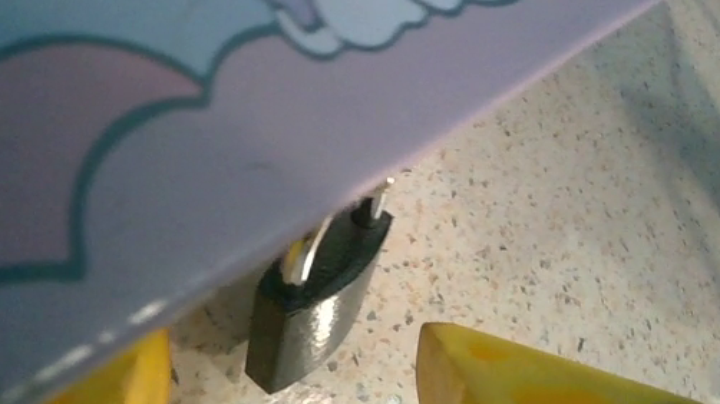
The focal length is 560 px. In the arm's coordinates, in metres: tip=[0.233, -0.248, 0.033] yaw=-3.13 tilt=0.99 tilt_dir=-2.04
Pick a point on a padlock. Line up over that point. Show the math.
Padlock: pixel (320, 300)
Where the gripper would land: (275, 353)
Error right in the image ≈ 0.003 m
Error up in the image ≈ 0.009 m
Image right, in the arm's axes = (cos(yaw), sin(yaw)) = (cos(-3.13), sin(-3.13)) = (-1.000, -0.012)
Image up, in the arm's axes = (-sin(yaw), cos(yaw)) = (0.012, -1.000)
Move = error right · image right + error up · image up = 0.003 · (-1.000, -0.012) + 0.009 · (0.012, -1.000) = (-0.003, -0.009) m
New position = tip + move = (0.233, -0.248) + (-0.003, -0.009) = (0.230, -0.257) m
Distance to move = √((-0.003)² + (-0.009)²) = 0.009 m
Already lined up (within 0.02 m)? 0.009 < 0.02, so yes
